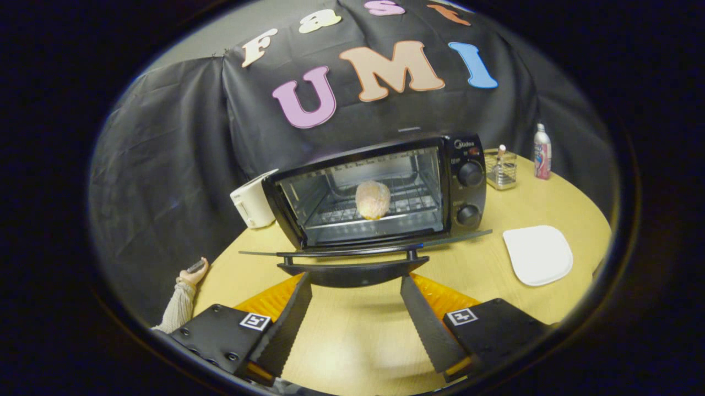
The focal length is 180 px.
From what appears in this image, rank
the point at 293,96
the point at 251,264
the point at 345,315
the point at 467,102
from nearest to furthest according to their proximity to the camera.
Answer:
the point at 345,315 → the point at 251,264 → the point at 467,102 → the point at 293,96

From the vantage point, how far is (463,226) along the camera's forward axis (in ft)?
0.832

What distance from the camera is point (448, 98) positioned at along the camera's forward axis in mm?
515

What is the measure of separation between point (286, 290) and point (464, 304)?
11.9 cm

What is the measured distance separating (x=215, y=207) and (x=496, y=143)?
1372 millimetres

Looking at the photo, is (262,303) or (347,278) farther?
(347,278)

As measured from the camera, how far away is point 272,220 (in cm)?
56.3

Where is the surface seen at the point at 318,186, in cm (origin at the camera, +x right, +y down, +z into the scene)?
(-8.9, -5.0, 40.1)

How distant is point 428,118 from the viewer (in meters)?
0.589

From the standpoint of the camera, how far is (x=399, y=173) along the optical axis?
45.8 centimetres

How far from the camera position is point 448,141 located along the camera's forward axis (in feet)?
0.649

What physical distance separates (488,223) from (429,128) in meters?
0.505

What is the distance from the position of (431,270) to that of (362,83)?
2.394 feet

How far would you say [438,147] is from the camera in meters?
0.211

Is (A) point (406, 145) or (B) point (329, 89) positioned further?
(B) point (329, 89)

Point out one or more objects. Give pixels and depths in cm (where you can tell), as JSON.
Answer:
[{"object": "wire basket", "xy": [500, 169]}, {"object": "round wooden table", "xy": [353, 329], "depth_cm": 19.2}, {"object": "white toaster", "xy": [254, 202], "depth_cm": 51.7}, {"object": "empty white plate", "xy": [538, 255]}, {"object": "bottle", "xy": [542, 150]}, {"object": "black toaster oven", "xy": [462, 181], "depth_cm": 21.6}]

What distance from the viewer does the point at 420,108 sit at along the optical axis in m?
0.571

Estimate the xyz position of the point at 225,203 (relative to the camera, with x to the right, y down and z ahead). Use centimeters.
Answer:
(-68.4, -1.2, 75.7)
